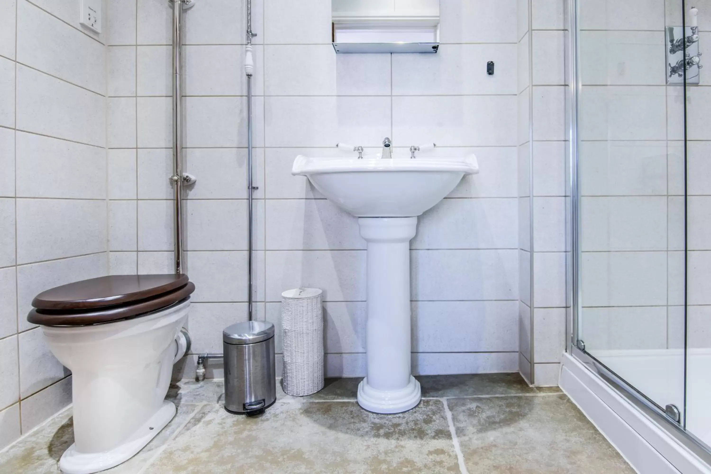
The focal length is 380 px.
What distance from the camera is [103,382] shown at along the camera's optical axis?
1.01 metres

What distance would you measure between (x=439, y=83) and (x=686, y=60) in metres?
0.76

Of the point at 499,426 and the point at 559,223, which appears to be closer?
the point at 499,426

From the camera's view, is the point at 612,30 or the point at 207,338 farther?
the point at 207,338

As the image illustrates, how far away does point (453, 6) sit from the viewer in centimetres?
153

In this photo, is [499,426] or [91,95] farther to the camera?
[91,95]

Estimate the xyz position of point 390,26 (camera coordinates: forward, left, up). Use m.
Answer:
(1.45, -0.14, 0.81)

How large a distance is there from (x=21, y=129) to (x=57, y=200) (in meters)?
0.24

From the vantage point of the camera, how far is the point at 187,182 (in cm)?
152

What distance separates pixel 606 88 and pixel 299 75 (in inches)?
43.4

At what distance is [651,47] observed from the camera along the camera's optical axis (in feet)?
3.70

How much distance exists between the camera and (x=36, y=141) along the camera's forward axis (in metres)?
1.22

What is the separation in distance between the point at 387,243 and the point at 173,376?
105 centimetres

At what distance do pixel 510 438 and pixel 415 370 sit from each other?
19.8 inches

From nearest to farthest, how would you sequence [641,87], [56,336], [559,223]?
[56,336]
[641,87]
[559,223]

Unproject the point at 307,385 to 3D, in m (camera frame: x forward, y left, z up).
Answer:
(1.41, 0.18, -0.55)

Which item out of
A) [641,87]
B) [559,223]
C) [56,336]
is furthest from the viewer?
[559,223]

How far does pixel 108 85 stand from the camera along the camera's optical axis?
1.53 meters

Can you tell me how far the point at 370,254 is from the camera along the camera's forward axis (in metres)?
1.30

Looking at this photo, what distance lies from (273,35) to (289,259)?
2.97ft

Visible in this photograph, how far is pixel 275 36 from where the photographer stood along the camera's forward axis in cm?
152

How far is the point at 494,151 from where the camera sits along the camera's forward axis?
5.06 ft

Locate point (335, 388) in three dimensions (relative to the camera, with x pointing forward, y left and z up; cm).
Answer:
(147, 8, -59)
